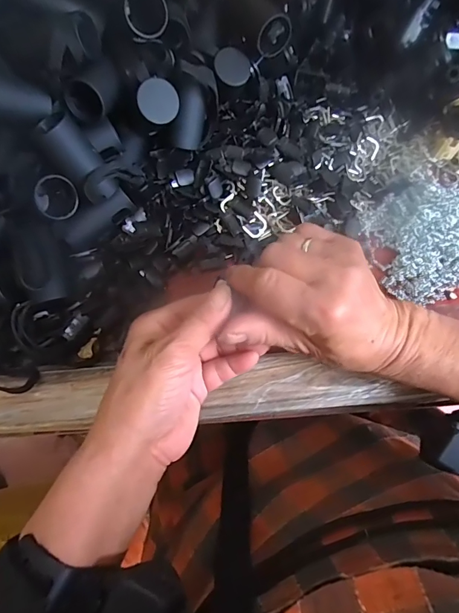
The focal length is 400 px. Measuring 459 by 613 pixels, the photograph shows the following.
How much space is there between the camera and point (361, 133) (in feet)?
1.192

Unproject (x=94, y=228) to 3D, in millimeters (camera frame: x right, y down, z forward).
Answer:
(-108, -62, 322)

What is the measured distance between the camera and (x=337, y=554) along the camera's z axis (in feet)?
0.822

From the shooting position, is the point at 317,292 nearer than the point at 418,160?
Yes

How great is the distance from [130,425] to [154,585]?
72mm

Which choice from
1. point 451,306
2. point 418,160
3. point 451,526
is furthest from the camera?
point 418,160

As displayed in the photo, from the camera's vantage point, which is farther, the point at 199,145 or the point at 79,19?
the point at 199,145

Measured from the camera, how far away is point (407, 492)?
0.927 ft

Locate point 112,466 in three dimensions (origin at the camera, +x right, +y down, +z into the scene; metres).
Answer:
(-0.057, 0.078, 0.196)

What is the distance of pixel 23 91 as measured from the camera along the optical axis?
0.285 meters

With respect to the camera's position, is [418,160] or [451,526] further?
[418,160]

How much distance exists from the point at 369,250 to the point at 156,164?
19.6 cm

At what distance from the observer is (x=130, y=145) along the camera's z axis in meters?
0.342

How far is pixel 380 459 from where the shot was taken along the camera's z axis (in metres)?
0.320

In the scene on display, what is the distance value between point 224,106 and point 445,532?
1.192 ft

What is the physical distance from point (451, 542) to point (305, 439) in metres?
0.130

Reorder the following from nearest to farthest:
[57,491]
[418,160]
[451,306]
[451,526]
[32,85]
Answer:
[57,491] < [451,526] < [32,85] < [451,306] < [418,160]

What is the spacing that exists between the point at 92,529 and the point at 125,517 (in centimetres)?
2.0

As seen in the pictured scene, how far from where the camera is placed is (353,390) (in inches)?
11.53

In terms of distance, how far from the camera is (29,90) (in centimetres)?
28.8

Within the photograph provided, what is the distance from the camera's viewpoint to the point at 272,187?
0.347 meters

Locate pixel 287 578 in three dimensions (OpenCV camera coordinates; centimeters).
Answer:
(3.6, 16.8, 25.0)

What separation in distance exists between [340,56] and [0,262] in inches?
13.86
